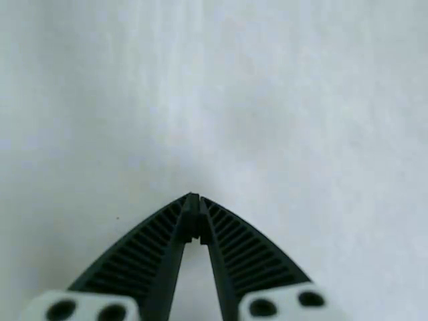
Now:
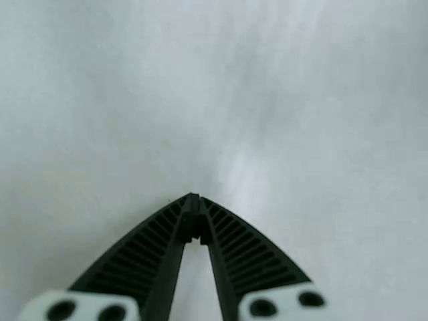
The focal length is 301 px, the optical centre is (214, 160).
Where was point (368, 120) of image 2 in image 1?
[278, 88]
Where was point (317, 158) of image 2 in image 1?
[241, 139]
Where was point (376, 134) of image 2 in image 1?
[290, 99]
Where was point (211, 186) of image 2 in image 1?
[152, 196]
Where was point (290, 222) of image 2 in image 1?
[235, 209]
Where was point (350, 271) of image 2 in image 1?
[305, 240]
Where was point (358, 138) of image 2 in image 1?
[275, 109]
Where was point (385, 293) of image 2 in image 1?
[345, 252]
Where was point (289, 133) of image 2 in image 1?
[208, 123]
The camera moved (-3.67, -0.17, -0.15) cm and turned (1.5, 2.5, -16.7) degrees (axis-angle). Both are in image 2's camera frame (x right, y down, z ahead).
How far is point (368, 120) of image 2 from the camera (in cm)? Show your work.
Same point in image 1: (278, 88)
Lens distortion: small
Without the rotation = (278, 88) rotated by (-1.5, -2.5, 16.7) degrees = (281, 116)
Shift in x = 281 - 368 = -87 px
Pixels from centre = 281 - 214 = 67 px
Depth = (focal length * move right - pixels from centre * move ahead) / shift = (301 * (-3.67) - 67 * (-0.15)) / (-87) = (-1104.67 - (-10.05)) / (-87) = -1094.62 / (-87) = 12.6 cm
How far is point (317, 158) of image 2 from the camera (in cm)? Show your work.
Same point in image 1: (241, 139)
Lens distortion: small
Without the rotation = (241, 139) rotated by (-1.5, -2.5, 16.7) degrees = (232, 154)
Shift in x = 232 - 317 = -85 px
Pixels from centre = 232 - 214 = 18 px
Depth = (focal length * move right - pixels from centre * move ahead) / shift = (301 * (-3.67) - 18 * (-0.15)) / (-85) = (-1104.67 - (-2.7)) / (-85) = -1101.97 / (-85) = 13.0 cm
